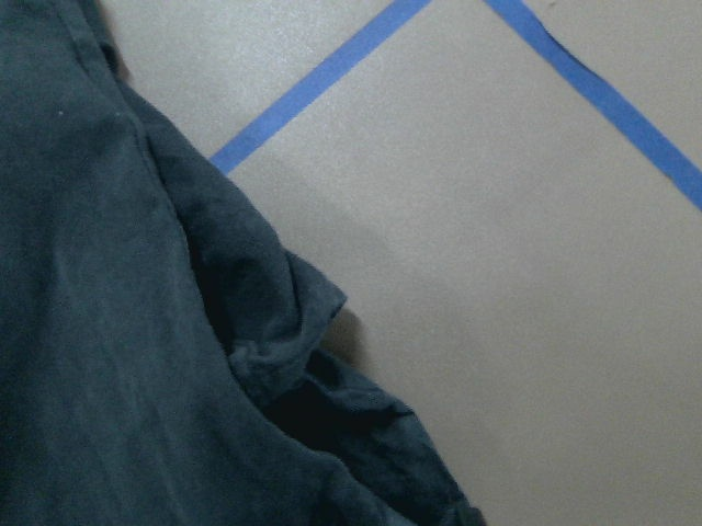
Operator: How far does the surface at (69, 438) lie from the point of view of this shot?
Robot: Its depth is about 177 mm.
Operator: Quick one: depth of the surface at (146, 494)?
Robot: It's about 166 mm away.
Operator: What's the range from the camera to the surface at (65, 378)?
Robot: The camera is 177 mm from the surface at (65, 378).
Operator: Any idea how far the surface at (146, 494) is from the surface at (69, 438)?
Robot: Around 36 mm.
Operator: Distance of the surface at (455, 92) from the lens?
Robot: The depth is 190 mm.
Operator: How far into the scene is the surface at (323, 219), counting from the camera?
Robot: It's roughly 190 mm from the lens.
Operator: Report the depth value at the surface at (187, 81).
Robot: About 206 mm from the camera.
